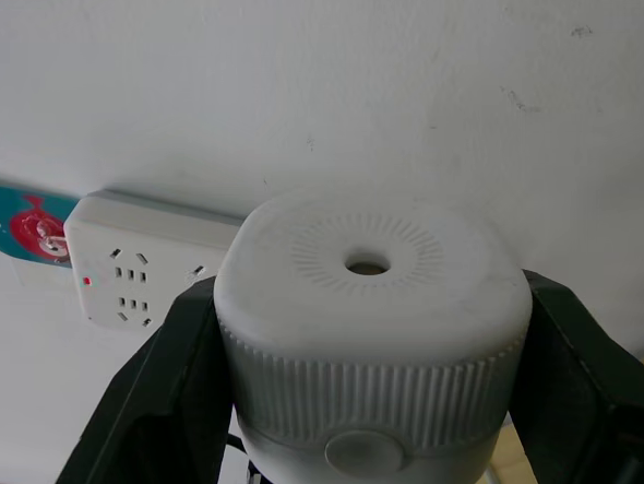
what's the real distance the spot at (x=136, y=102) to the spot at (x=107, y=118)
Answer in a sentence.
They're about 0.7 inches apart.
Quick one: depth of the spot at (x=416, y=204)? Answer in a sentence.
It's about 3.7 inches away.
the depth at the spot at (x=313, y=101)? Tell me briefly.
Roughly 6.8 inches.
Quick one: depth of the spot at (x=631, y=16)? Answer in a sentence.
It's about 5.8 inches away.
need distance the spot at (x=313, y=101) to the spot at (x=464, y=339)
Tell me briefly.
Somewhere around 5.2 inches.
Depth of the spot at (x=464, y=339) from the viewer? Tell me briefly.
Estimated at 2.5 inches.
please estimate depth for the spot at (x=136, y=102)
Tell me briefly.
Around 7.0 inches.
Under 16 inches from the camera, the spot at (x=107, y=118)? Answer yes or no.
yes
